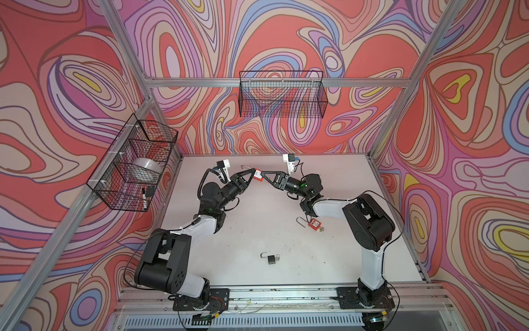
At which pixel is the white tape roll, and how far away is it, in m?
(142, 168), 0.703 m
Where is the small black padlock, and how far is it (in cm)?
(272, 259), 83.1 cm
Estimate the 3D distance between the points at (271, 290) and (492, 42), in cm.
108.6
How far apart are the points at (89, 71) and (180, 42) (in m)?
0.35
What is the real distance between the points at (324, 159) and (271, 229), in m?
0.59
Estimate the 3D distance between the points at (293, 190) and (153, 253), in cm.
49.4
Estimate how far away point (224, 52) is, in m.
0.86
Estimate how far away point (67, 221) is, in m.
0.55
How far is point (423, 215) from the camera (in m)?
0.87
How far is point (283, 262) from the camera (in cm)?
84.8
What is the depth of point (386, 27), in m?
0.79
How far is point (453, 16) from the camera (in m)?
0.74
